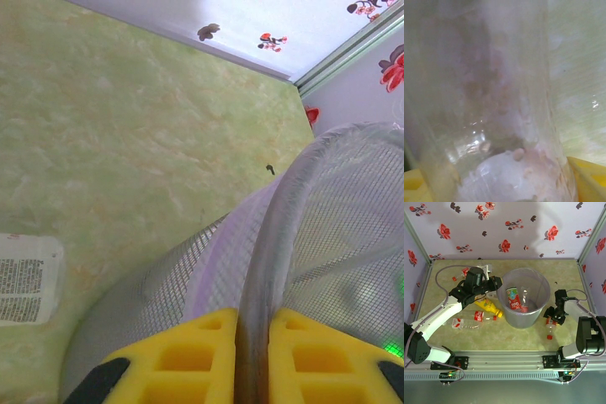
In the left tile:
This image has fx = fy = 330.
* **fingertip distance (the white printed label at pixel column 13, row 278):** 8.4 inches
